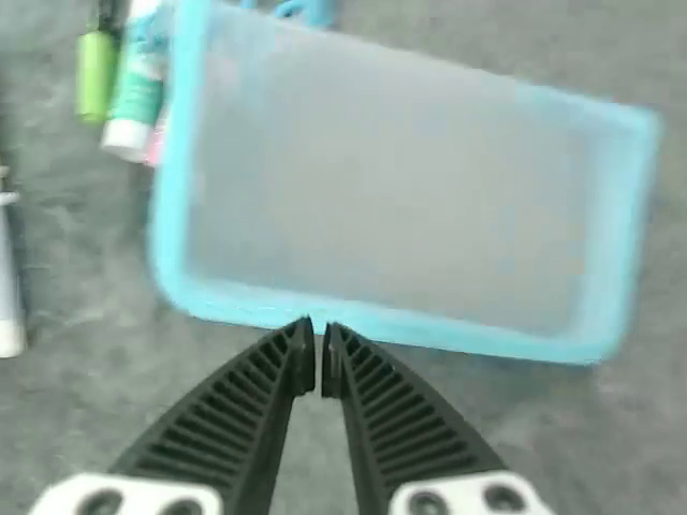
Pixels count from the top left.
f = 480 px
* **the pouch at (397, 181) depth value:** 24 centimetres.
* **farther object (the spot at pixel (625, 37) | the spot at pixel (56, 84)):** The spot at pixel (625, 37).
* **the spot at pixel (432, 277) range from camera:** 23 centimetres.
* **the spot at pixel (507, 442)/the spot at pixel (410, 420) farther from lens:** The spot at pixel (507, 442).
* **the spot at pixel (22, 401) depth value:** 20 centimetres.
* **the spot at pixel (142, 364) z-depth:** 21 centimetres.
